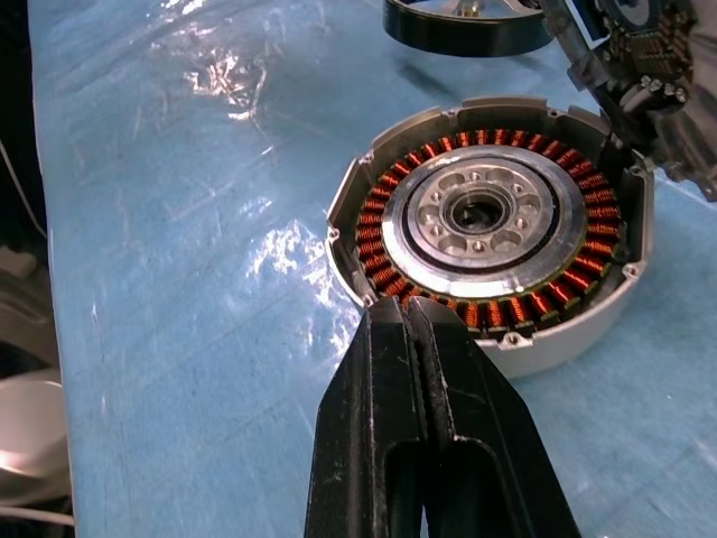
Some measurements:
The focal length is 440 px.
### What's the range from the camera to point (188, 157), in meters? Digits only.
0.249

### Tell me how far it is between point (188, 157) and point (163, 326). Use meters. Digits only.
0.108

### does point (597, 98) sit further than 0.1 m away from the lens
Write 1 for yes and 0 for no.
1

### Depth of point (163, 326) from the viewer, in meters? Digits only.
0.187

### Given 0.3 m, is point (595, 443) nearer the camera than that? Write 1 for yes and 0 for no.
1

